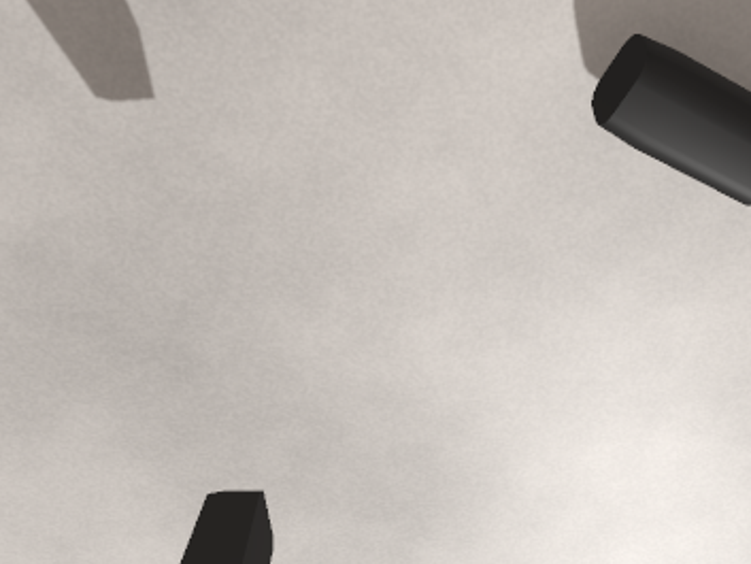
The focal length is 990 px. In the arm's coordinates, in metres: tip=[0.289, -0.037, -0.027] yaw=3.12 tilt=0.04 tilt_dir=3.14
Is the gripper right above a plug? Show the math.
Plug: at (715, 133)
Spot straight below the gripper: (554, 328)
Error right in the image ≈ 0.018 m
Error up in the image ≈ 0.042 m
Image right, in the arm's axes = (cos(yaw), sin(yaw)) = (cos(3.12), sin(3.12)) = (-1.000, 0.022)
Image up, in the arm's axes = (-sin(yaw), cos(yaw)) = (-0.022, -1.000)
Move = error right * image right + error up * image up = 0.018 * (-1.000, 0.022) + 0.042 * (-0.022, -1.000) = (-0.019, -0.042) m
Goal = tip + move = (0.289, -0.037) + (-0.019, -0.042) = (0.270, -0.079) m
Distance to move = sqrt((-0.019)^2 + (-0.042)^2) = 0.046 m
Lined up (within 0.02 m)? 0.046 >= 0.02, so no
